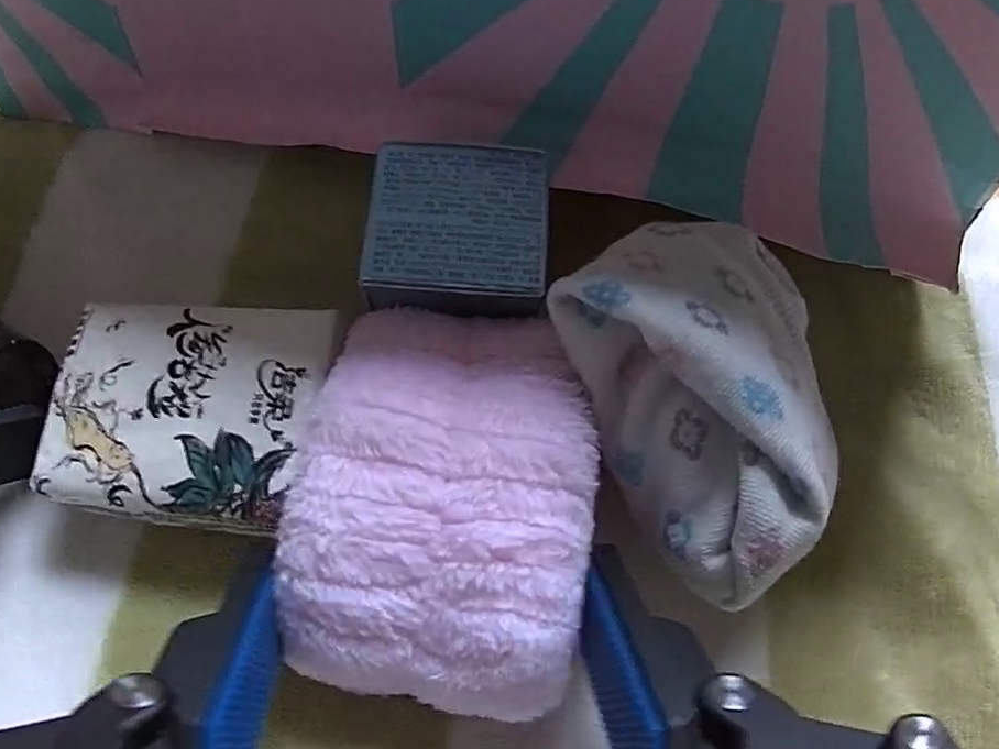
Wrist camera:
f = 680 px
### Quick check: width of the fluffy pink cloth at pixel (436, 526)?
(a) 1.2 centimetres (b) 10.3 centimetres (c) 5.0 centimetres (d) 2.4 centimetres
(c)

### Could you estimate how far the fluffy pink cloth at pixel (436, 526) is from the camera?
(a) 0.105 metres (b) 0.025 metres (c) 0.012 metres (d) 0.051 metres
(a)

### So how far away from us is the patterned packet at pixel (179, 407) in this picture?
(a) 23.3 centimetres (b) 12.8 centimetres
(b)

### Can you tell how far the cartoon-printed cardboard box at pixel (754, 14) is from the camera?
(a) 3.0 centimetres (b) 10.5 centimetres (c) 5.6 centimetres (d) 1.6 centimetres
(b)

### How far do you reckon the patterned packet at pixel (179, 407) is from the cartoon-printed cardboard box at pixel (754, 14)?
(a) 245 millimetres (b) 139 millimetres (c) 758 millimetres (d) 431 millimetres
(b)

